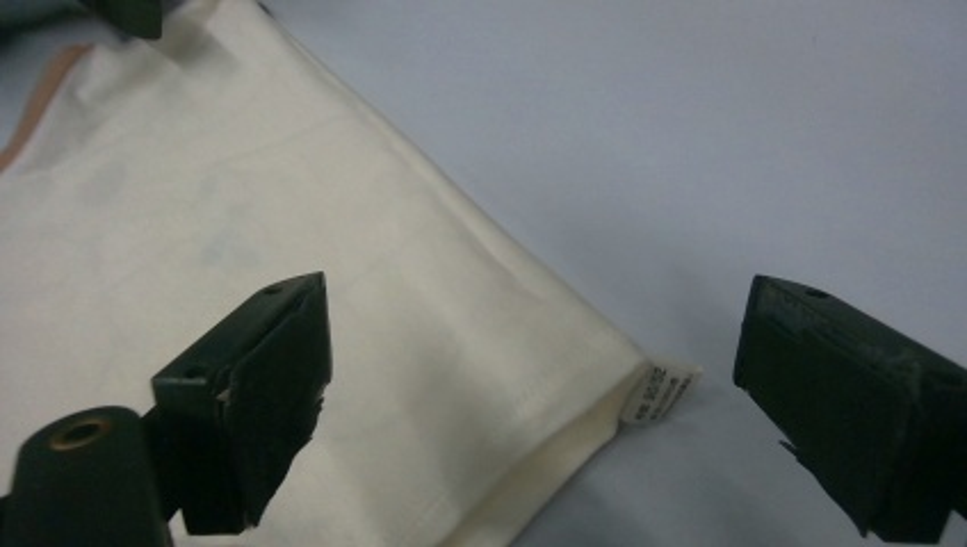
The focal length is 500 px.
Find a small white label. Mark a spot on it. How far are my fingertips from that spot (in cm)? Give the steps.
Where the fingertips would meet: at (522, 302), depth ~ 11.2 cm
Small white label: at (667, 381), depth ~ 12.5 cm
Ahead = object depth - fingertip depth = 12.5 - 11.2 = 1.3 cm
Right of the fingertips ~ 3.8 cm
Down from the fingertips ~ 2.1 cm
Total distance = sqrt(ahead**2 + right**2 + down**2) = sqrt(1.3**2 + 3.8**2 + 2.1**2) = 4.5 cm
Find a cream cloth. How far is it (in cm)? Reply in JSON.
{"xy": [210, 176], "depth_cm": 19.6}
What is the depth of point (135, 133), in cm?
21.9
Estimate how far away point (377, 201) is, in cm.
17.6
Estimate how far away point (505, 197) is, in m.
0.169
